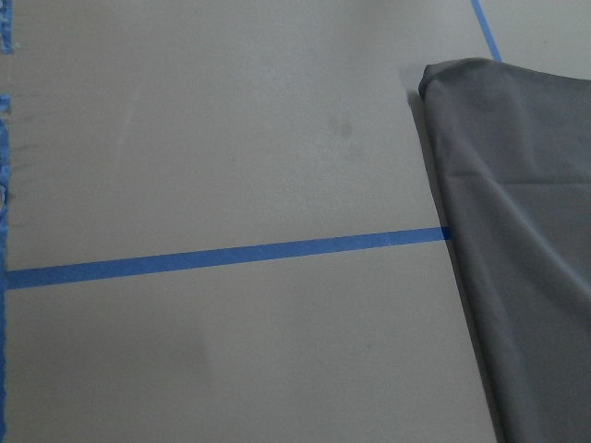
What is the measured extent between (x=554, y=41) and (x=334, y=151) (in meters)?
0.300

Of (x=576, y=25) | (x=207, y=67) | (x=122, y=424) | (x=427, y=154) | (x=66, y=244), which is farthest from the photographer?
(x=576, y=25)

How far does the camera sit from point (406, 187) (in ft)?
1.049

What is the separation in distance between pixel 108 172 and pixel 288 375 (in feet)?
0.531

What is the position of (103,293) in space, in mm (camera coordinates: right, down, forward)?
(-105, 38, 235)

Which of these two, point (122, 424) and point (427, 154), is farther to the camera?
point (427, 154)

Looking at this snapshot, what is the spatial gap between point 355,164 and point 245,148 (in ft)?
0.268

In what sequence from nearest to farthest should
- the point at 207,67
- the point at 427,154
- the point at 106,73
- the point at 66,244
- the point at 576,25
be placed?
1. the point at 66,244
2. the point at 106,73
3. the point at 207,67
4. the point at 427,154
5. the point at 576,25

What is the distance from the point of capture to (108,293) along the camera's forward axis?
0.236m

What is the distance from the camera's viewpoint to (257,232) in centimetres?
27.4

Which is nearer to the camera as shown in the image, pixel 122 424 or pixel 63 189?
pixel 122 424

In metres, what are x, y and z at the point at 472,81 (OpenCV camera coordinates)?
(0.155, -0.125, 0.377)

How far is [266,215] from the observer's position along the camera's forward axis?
0.280m

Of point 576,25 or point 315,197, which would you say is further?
point 576,25

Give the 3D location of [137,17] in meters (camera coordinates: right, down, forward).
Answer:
(-0.112, -0.146, 0.303)

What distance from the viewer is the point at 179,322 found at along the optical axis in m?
0.241

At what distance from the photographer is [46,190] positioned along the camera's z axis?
0.807 ft

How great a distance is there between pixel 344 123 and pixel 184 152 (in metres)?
0.122

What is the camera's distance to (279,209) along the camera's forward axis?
0.284 meters

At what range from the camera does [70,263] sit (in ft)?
0.776

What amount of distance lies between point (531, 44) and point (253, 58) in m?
0.291

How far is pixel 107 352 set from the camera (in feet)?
0.742

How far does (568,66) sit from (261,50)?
1.048 ft
